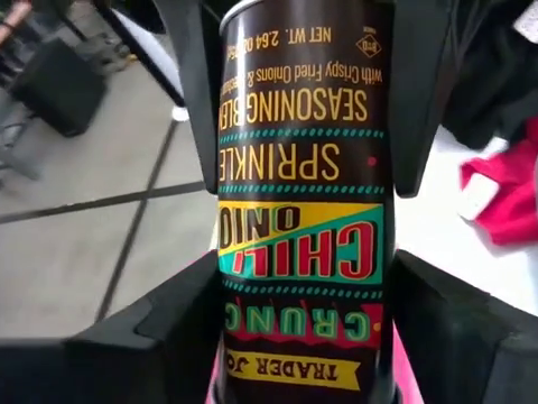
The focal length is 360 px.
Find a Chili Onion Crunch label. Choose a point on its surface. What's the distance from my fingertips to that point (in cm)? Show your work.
Where the fingertips would meet: at (309, 268), depth ≈ 11.0 cm
Chili Onion Crunch label: at (300, 202), depth ≈ 7.5 cm
Ahead = object depth − fingertip depth = 7.5 − 11.0 = -3.5 cm
Right of the fingertips ≈ -0.5 cm
Down from the fingertips ≈ -2.0 cm
Total distance = √(ahead² + right² + down²) = √((-3.5)² + (-0.5)² + (-2.0)²) = 4.1 cm
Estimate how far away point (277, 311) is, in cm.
7.7
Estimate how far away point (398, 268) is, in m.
0.10
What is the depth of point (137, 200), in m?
2.22
